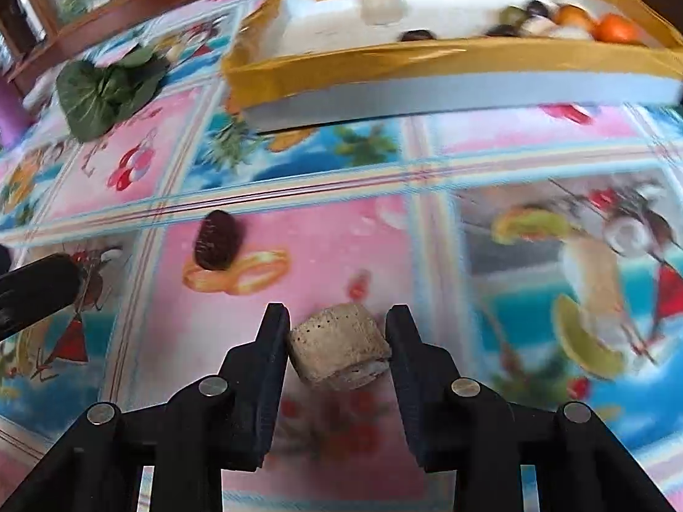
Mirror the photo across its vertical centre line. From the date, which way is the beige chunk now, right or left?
left
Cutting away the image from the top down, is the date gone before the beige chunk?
yes
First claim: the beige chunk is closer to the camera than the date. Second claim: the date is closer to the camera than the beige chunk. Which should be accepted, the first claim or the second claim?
the first claim
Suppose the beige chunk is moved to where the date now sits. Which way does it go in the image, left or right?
left
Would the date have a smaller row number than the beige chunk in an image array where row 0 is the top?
yes
